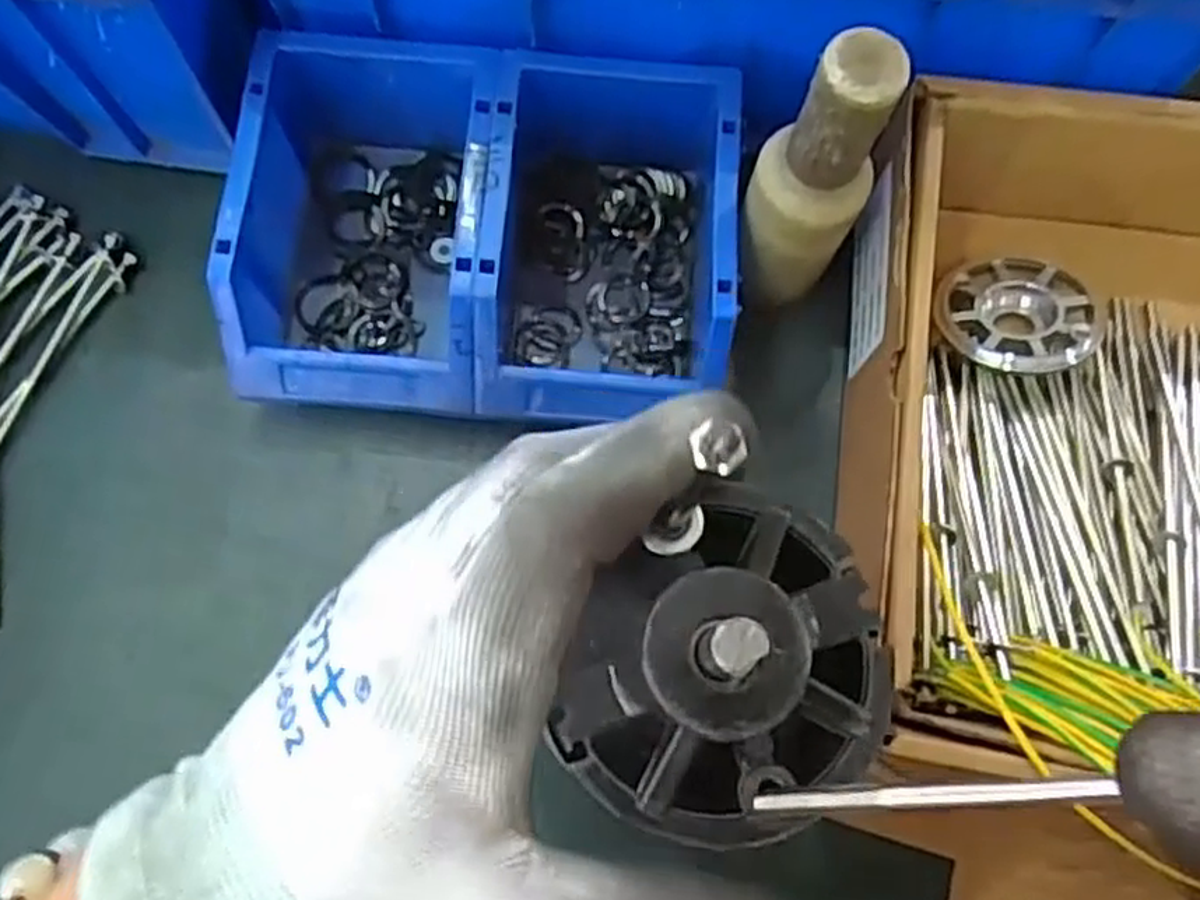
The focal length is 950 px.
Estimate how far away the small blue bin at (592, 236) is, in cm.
43.2
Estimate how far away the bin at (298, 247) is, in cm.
43.3
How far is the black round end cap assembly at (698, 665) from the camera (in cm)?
18.9
